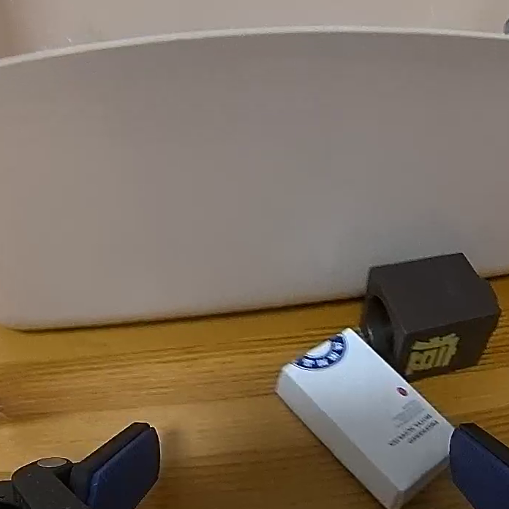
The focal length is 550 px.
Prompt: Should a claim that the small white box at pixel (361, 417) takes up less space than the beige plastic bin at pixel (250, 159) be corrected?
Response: no

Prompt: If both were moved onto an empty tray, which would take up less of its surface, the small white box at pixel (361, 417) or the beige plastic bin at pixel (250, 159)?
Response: the small white box

